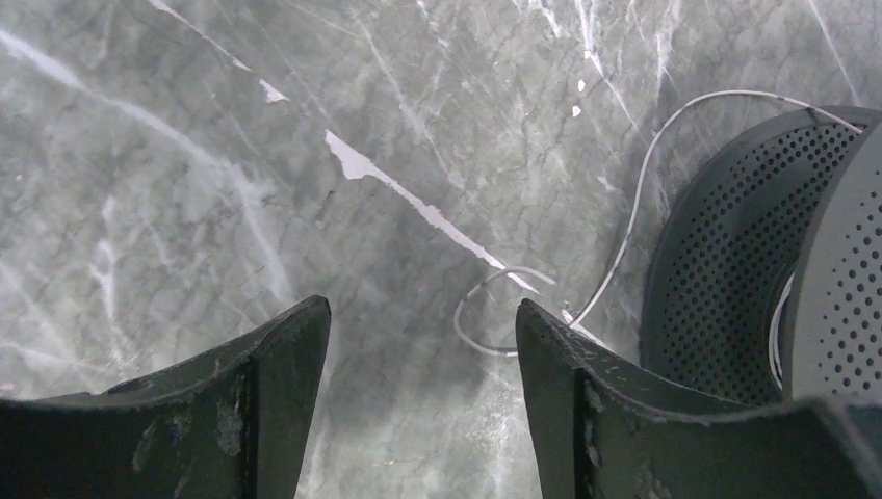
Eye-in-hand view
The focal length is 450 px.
Would it be correct to say the black round two-flanged plastic spool @ (727,250) sits farther from the lens than the perforated flange @ (834,324)?
(a) yes
(b) no

(a)

Lowering the maximum range of a depth filter until one of the perforated flange @ (834,324) or the black round two-flanged plastic spool @ (727,250) is dropped, which goes first?
(a) the black round two-flanged plastic spool
(b) the perforated flange

(a)

